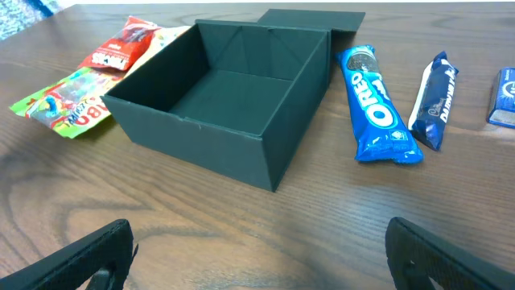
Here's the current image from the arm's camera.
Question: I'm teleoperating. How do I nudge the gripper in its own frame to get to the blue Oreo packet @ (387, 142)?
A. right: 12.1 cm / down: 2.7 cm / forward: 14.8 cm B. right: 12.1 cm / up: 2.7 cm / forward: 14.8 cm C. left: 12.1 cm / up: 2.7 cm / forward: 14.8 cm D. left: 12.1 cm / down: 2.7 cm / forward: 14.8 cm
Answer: A

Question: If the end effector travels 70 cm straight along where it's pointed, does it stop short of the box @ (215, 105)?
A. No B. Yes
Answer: A

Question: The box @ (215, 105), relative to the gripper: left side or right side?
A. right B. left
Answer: B

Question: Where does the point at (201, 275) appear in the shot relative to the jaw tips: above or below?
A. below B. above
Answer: A

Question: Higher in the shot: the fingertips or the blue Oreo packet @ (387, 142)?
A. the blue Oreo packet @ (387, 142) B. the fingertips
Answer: A

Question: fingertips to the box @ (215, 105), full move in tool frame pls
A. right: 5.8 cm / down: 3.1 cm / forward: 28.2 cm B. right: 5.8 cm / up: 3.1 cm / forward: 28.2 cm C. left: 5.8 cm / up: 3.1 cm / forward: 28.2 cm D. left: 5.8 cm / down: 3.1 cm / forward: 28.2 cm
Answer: D

